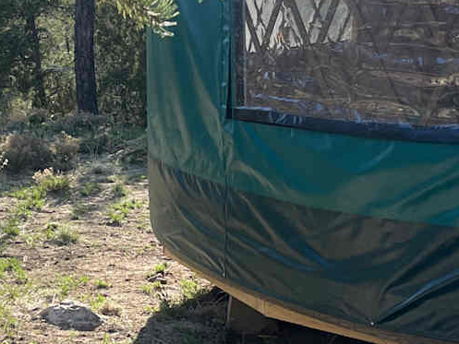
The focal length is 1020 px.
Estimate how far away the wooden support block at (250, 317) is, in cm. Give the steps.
Edge pixels: (226, 305), (275, 331)
True size ≈ 24.8 cm
Size in pixels = √((275 - 226)² + (331 - 305)²) = 55 px
Depth = focal length × true size / size in pixels = 1020 × 24.8 / 55 = 459.9 cm
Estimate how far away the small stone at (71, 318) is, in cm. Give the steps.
Edge pixels: (39, 313), (103, 318)
True size ≈ 30.2 cm
Size in pixels = √((103 - 39)² + (318 - 313)²) = 64 px
Depth = focal length × true size / size in pixels = 1020 × 30.2 / 64 = 481.3 cm
